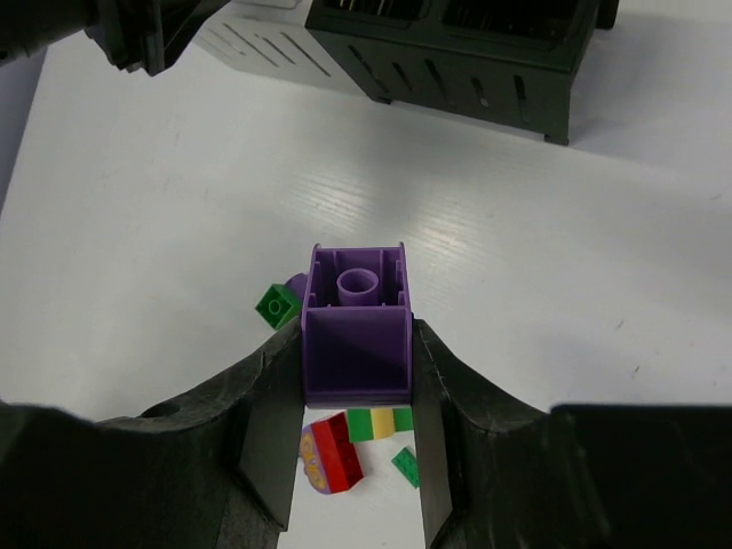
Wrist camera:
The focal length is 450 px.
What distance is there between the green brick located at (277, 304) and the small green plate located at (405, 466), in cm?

18.8 cm

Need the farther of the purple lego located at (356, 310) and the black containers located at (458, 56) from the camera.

The black containers

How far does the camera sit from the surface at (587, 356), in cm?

35.5 cm

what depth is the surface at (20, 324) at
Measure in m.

0.631 m

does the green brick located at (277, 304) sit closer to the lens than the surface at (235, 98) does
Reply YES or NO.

YES

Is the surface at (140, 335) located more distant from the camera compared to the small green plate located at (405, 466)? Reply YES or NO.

YES

